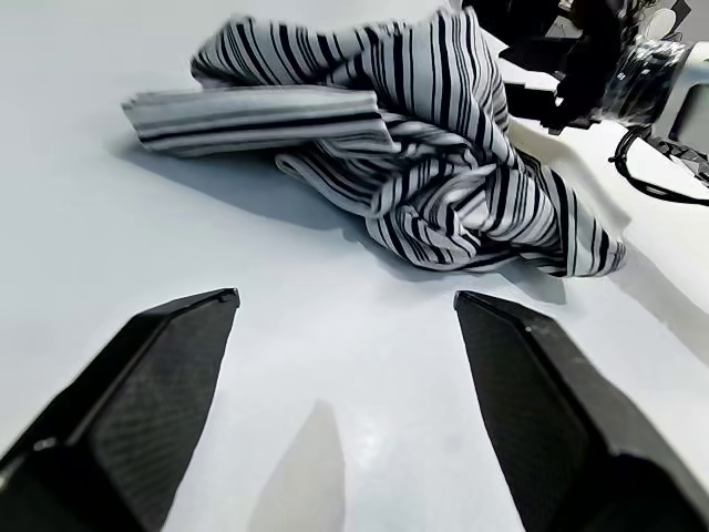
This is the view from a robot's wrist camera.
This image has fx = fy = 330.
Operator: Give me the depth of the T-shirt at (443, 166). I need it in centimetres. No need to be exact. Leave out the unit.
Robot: 19
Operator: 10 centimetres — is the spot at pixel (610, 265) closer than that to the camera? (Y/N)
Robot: N
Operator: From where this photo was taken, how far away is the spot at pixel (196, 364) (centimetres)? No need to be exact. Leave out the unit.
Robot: 8
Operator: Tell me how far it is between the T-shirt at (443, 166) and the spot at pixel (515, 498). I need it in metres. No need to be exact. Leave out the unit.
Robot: 0.16
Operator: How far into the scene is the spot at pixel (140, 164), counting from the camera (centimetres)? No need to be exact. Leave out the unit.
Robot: 19
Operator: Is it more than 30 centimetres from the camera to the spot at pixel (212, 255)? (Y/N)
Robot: N
